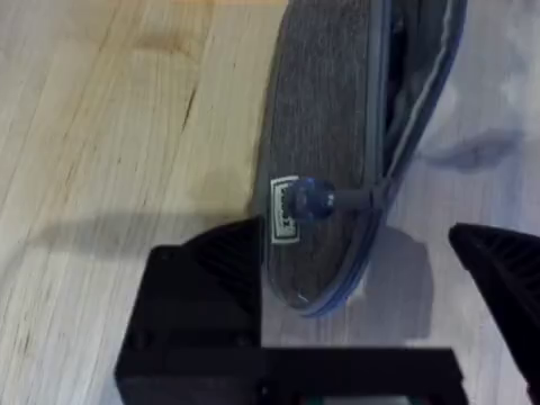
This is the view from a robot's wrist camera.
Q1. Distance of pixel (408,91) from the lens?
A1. ~20.1 centimetres

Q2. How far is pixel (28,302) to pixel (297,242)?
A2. ~16.4 centimetres

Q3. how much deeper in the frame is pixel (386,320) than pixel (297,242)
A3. ~6.2 centimetres

